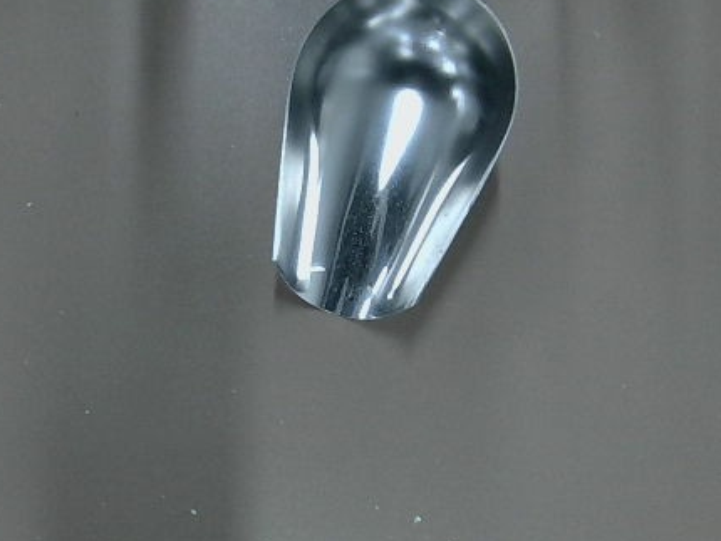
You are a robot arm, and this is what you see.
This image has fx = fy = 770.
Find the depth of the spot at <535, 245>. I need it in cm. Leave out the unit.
37.0
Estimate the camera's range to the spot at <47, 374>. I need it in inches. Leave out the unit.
13.8
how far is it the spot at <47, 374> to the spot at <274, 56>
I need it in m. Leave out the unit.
0.186
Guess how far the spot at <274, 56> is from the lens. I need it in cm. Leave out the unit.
37.8
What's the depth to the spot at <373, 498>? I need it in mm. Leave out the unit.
349
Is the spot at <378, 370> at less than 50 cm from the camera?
Yes
